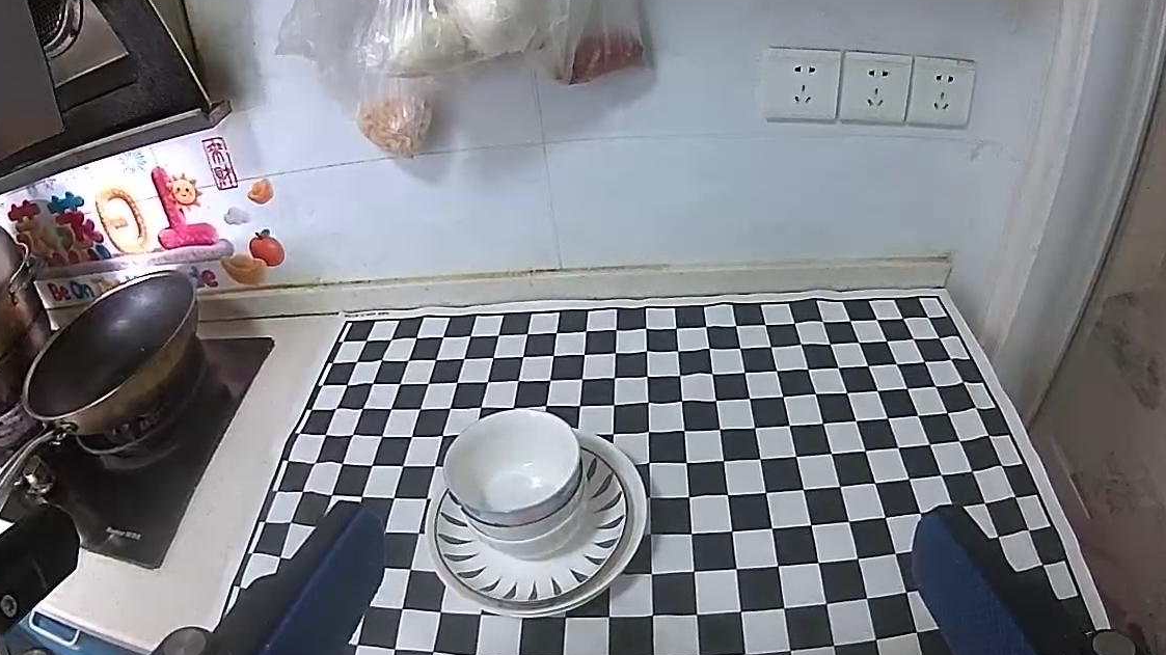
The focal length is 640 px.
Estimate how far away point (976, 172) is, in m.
0.78
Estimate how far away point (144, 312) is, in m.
0.74
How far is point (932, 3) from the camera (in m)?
0.63
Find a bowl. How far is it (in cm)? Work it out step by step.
Pixel: (515, 465)
Edge pixels: (447, 488), (579, 456)
Span in the image = √((579 − 447)² + (488 − 456)²) = 136 px
True span ≈ 11.7 cm
Depth = focal length × true span ÷ span in the image = 640 × 11.7 ÷ 136 = 55.1 cm
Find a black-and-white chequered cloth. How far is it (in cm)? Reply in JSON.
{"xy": [763, 648], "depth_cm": 50.0}
